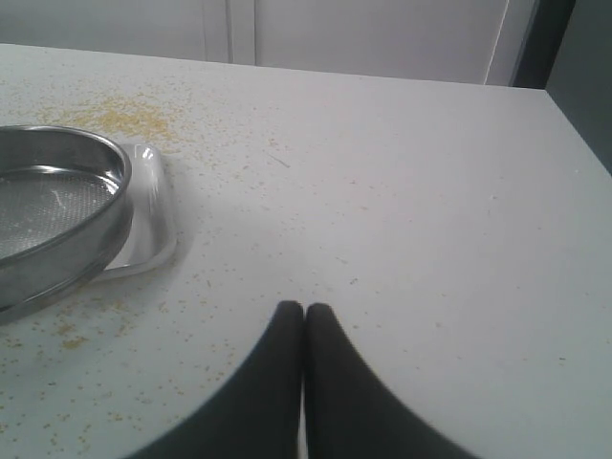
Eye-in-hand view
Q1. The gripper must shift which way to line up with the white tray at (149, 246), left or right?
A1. left

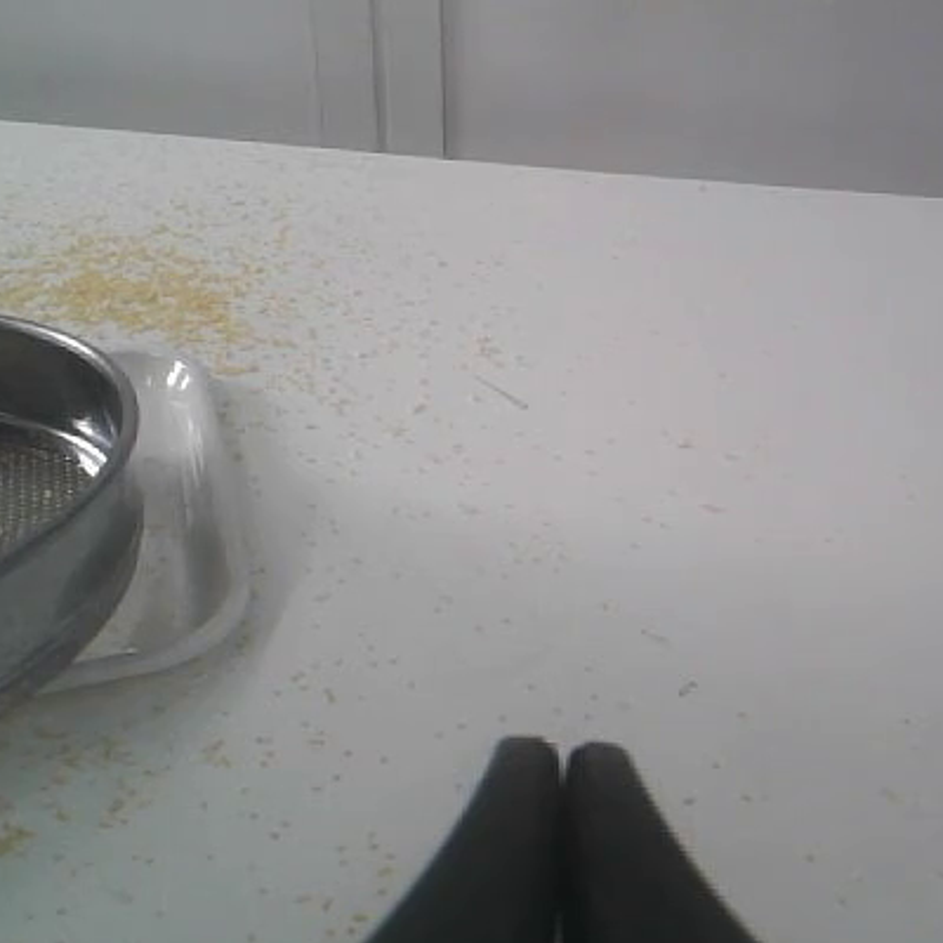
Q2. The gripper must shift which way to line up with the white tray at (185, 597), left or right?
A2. left

